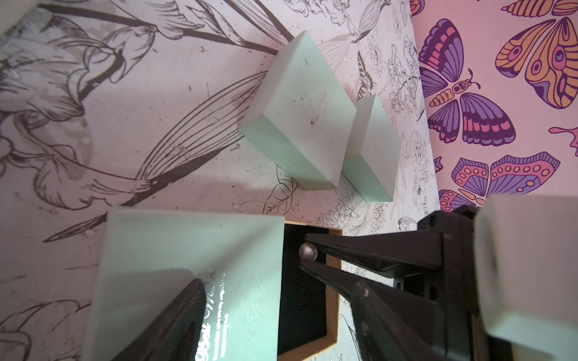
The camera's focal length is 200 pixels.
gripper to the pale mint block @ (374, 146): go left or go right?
Right.
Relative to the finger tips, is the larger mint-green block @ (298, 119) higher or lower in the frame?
Higher.
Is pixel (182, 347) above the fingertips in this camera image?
No.
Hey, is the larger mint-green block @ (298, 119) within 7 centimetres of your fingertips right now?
No.
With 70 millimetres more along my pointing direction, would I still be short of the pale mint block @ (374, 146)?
Yes.
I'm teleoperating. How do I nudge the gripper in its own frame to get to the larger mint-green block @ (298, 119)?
Right by 1.4 centimetres, then up by 5.6 centimetres, then forward by 9.0 centimetres.
